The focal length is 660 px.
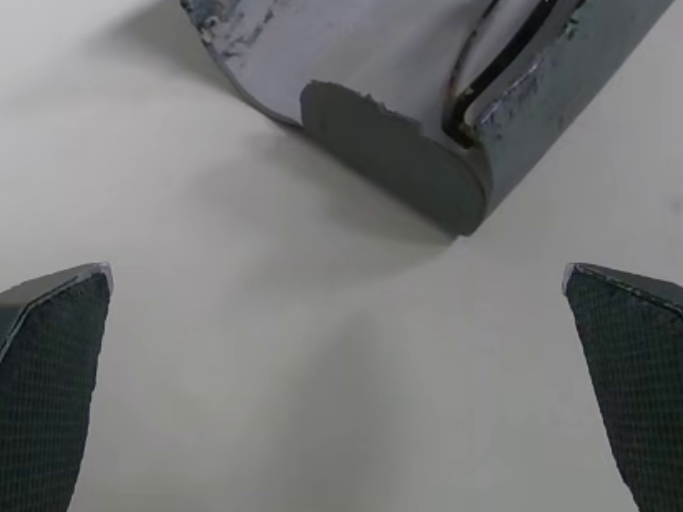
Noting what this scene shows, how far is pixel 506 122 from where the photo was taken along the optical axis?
0.145 metres

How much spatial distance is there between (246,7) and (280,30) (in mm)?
12

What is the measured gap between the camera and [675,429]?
79 millimetres

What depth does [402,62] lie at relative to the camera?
7.77 inches

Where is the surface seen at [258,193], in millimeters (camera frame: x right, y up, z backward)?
(-23, 17, -177)

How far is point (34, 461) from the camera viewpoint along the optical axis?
0.230ft

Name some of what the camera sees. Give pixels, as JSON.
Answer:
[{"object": "glasses", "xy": [527, 14]}]

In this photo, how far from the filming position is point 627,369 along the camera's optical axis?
0.298ft

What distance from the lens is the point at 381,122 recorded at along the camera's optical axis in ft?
0.524

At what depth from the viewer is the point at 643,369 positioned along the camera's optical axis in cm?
8.6

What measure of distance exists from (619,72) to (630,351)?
0.135 m

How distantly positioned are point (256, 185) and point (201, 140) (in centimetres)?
2.3

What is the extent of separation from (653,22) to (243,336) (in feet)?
0.488

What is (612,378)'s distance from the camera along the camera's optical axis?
95mm

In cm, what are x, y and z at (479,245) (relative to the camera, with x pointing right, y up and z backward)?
(3.4, 0.3, -17.1)

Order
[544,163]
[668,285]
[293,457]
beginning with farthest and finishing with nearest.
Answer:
[544,163] → [293,457] → [668,285]

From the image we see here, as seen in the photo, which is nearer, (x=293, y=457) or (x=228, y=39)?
(x=293, y=457)

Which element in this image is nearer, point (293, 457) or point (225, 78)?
point (293, 457)
